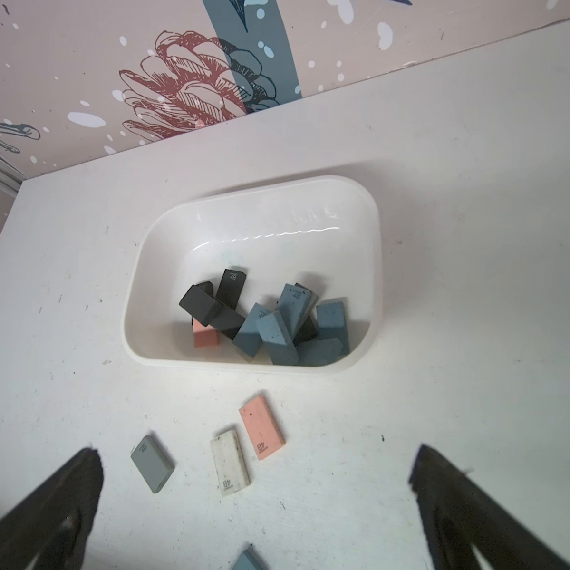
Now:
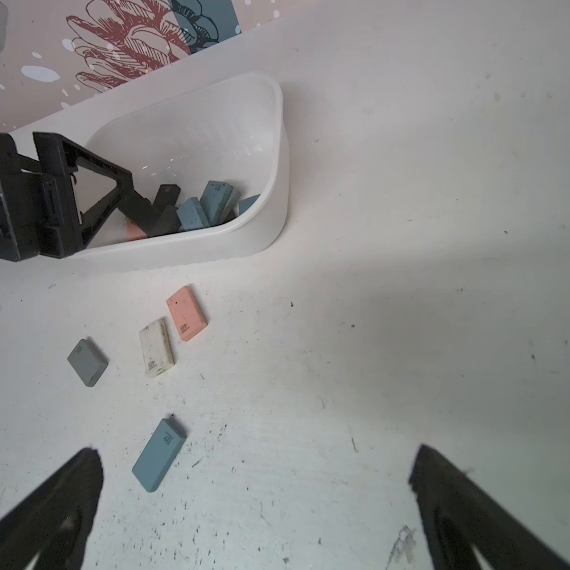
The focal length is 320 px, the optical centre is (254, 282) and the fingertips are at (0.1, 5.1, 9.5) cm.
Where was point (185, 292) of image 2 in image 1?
[259, 403]
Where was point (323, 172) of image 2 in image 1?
[408, 280]
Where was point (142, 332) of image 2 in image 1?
[214, 442]
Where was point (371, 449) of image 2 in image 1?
out of view
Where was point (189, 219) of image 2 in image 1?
[270, 334]
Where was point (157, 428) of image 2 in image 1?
[237, 559]
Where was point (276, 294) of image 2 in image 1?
[364, 421]
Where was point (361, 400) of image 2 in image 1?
out of view
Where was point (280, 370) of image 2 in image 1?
[373, 516]
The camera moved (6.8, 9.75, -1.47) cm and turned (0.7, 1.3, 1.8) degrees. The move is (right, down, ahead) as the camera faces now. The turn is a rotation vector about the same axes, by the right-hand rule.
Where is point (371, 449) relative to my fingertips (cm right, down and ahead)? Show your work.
In image 1: out of view, so can't triangulate
Estimated depth ≈ 21.0 cm
Right of the camera ≈ 7.6 cm
Down from the camera ≈ 10.2 cm
Offset = (right, down, depth) - fingertips = (7.6, 10.2, 21.0) - (0.1, 5.1, 9.5) = (7.5, 5.1, 11.5) cm
Is that point where the fingertips would close? no
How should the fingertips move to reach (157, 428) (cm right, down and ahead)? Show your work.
In image 1: (237, 559)
Lens distortion: small
Without the rotation = (237, 559) rotated by (-0.7, -1.3, -1.8) degrees = (238, 567)
Parallax in y = 567 - 428 = 139 px
Pixels from centre = 567 - 282 = 285 px
Depth = (focal length × move down - pixels from centre × move ahead) / parallax = (320 × 9.75 - 285 × (-1.47)) / 139 = (3120 - (-418.95)) / 139 = 3538.95 / 139 = 25.5 cm
Right of the camera ≈ -7.8 cm
Down from the camera ≈ 10.9 cm
Offset = (right, down, depth) - fingertips = (-7.8, 10.9, 25.5) - (0.1, 5.1, 9.5) = (-7.9, 5.8, 16.0) cm
Is that point where the fingertips would close? no
